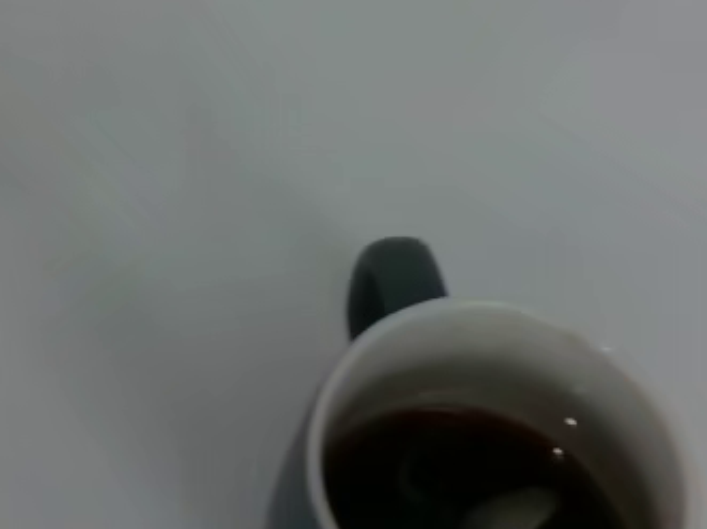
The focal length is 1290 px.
What's the 3D distance the spot at x=517, y=267 to the spot at x=513, y=84? A rough figure will do.
Answer:
roughly 8 centimeters
For this image, determine the depth of the spot at x=409, y=481. A rough figure will do.
Answer:
roughly 30 centimeters
If I'm looking through this camera, how far away is the spot at x=652, y=126? A rough figure will do.
Answer:
roughly 44 centimeters
Along the viewing direction, how far away is the spot at x=517, y=267? A rough figure will do.
Answer:
roughly 40 centimeters
depth of the spot at x=667, y=173 relative to the spot at x=75, y=491, how much more
A rough figure will do.
Answer:
roughly 9 centimeters
Could you estimate how far the spot at x=629, y=389 is from the camera? A rough figure will do.
Answer:
roughly 28 centimeters
is the camera less than 80 centimeters away from the spot at x=513, y=84
Answer yes or no.
Answer:
yes
